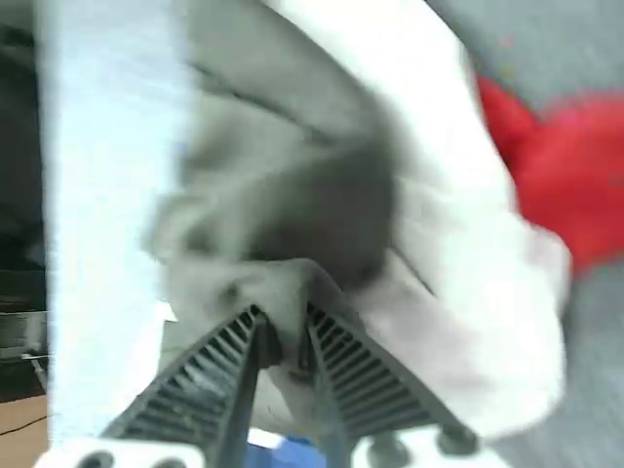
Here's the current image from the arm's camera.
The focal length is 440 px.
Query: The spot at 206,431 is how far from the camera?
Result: 0.079 meters
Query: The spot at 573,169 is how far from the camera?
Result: 0.185 meters
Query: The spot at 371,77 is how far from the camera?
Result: 0.224 meters
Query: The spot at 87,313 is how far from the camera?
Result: 0.381 meters
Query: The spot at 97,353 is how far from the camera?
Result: 0.371 meters
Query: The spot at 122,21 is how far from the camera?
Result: 0.375 meters
